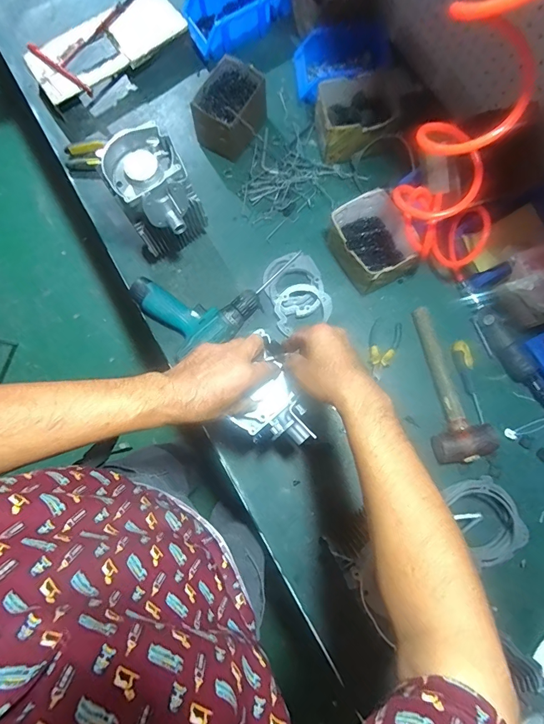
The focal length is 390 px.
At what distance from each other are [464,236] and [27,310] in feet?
5.09

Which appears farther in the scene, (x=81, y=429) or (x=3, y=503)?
(x=81, y=429)

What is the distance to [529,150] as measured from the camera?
2.289ft

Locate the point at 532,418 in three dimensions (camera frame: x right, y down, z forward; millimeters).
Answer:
(467, 101, 709)

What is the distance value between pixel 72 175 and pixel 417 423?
0.87m

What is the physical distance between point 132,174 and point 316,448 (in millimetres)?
561

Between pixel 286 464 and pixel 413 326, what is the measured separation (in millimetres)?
351

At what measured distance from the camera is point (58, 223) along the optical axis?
159.5cm

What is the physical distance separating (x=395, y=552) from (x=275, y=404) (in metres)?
0.27

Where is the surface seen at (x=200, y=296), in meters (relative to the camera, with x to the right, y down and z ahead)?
(-0.146, -0.133, 0.799)

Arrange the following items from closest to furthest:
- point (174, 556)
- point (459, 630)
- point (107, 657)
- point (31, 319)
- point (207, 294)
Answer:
point (107, 657) → point (459, 630) → point (174, 556) → point (207, 294) → point (31, 319)

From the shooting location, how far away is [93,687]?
0.609 feet

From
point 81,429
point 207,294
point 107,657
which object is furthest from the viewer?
point 207,294

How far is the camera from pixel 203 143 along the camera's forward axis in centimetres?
82.8

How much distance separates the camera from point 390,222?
2.469 feet

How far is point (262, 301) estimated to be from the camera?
0.79m

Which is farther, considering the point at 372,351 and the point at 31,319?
the point at 31,319

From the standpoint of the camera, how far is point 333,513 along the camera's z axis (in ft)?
2.27

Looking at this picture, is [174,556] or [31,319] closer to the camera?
[174,556]

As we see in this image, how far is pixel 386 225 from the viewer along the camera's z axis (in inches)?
29.81

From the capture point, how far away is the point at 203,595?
0.34m

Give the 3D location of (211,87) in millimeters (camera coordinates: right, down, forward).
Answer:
(-120, -546, 783)

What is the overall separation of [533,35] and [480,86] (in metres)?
0.13
